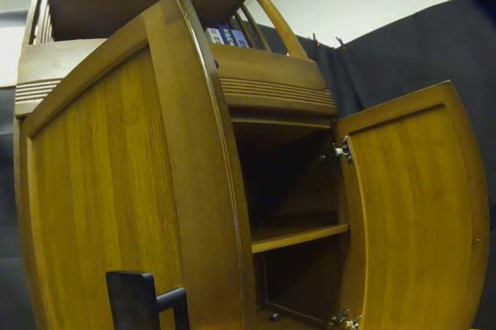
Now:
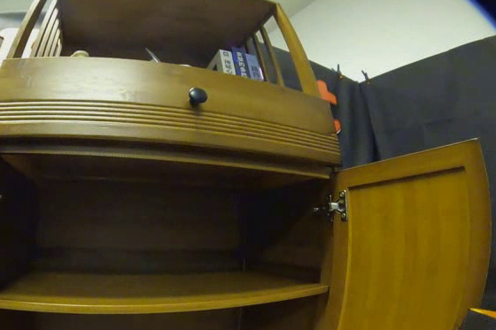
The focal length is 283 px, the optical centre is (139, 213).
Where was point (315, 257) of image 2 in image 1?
[330, 201]
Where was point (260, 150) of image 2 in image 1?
[269, 106]
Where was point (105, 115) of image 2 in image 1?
hidden
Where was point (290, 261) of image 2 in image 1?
[307, 210]
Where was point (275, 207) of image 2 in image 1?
[283, 164]
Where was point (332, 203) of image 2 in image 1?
[337, 149]
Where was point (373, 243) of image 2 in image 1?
[380, 178]
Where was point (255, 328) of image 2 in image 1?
[284, 283]
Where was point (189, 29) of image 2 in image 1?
hidden
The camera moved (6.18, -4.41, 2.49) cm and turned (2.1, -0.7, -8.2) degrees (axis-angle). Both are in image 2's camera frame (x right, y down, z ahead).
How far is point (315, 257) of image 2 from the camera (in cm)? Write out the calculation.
In image 1: (330, 201)
Lens distortion: too large to triangulate
Depth by eye ≈ 43.0 cm
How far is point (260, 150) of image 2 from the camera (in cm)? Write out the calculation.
In image 1: (269, 106)
Lens distortion: too large to triangulate
Depth by eye ≈ 35.3 cm
